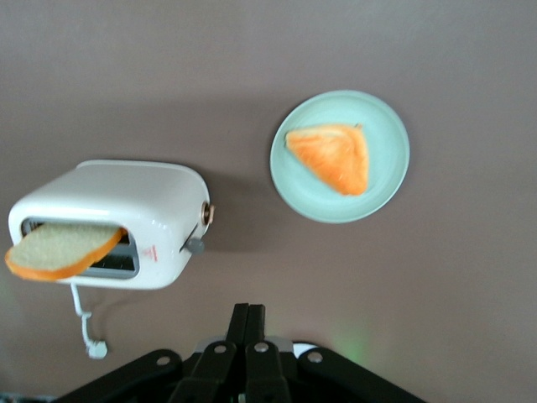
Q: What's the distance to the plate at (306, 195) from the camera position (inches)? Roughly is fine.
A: 20 in
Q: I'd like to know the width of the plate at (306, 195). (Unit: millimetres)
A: 205 mm
